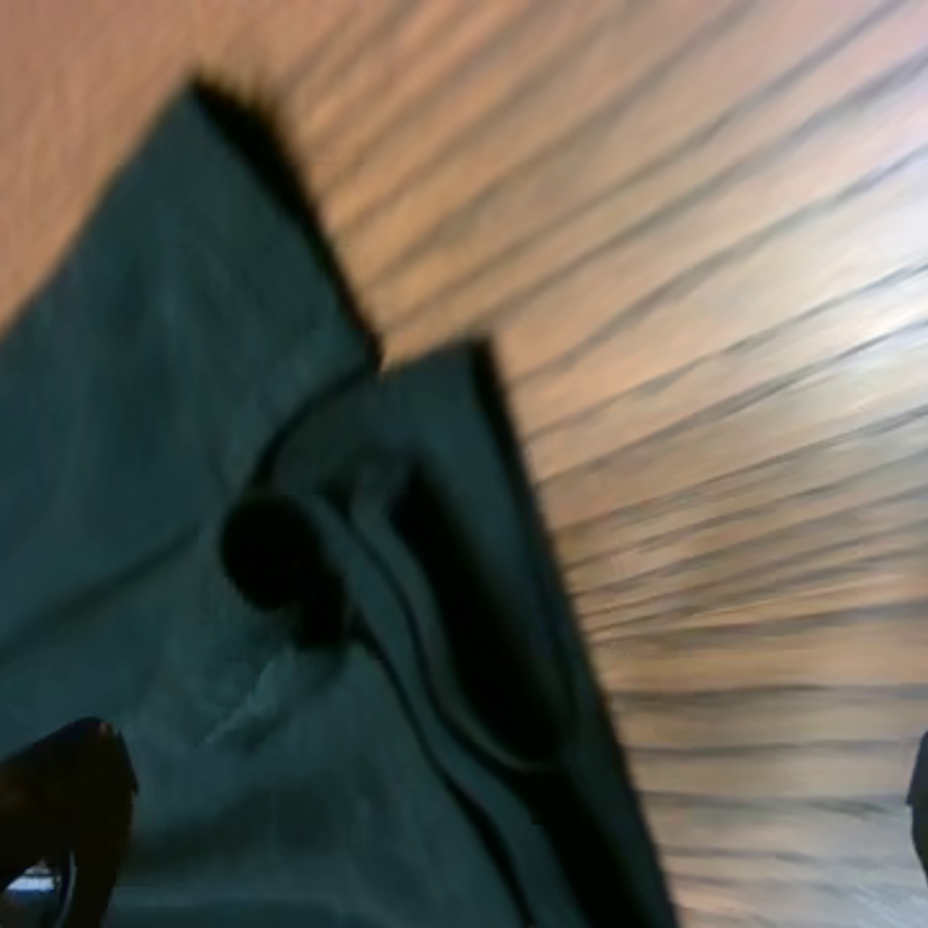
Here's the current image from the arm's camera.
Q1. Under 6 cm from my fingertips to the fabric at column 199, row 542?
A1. No.

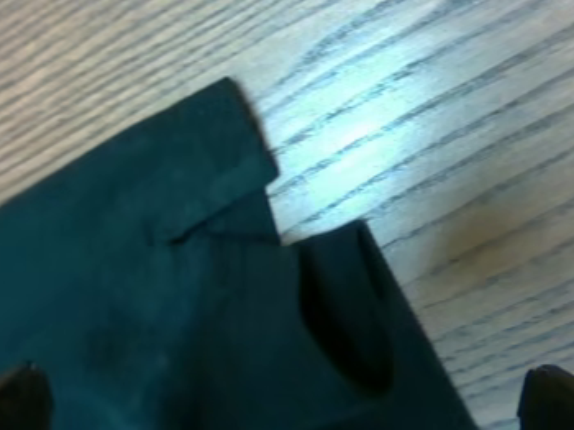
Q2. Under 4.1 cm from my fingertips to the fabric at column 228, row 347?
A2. No.

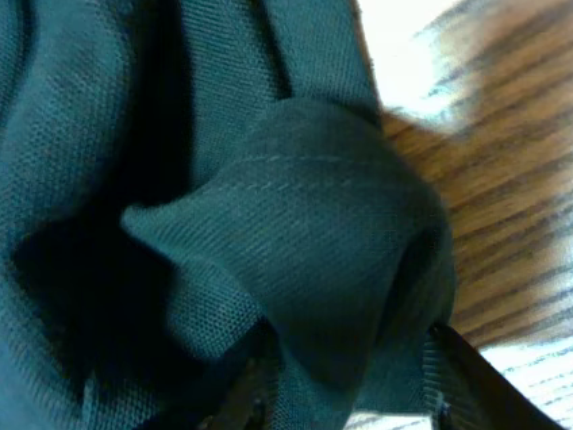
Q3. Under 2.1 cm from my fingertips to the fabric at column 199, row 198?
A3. No.

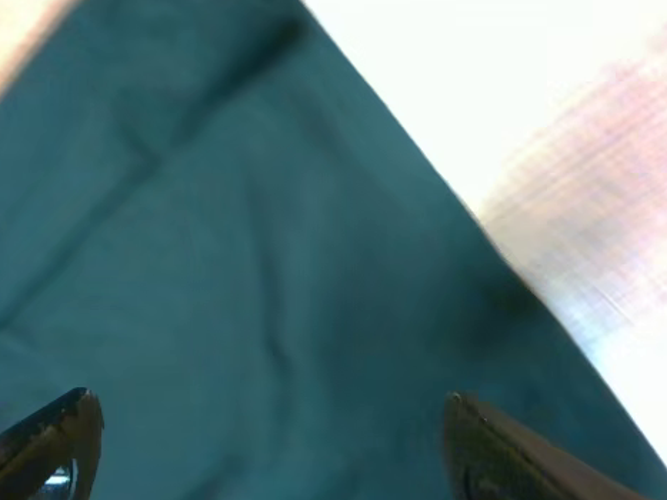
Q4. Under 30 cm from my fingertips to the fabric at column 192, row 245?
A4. Yes.

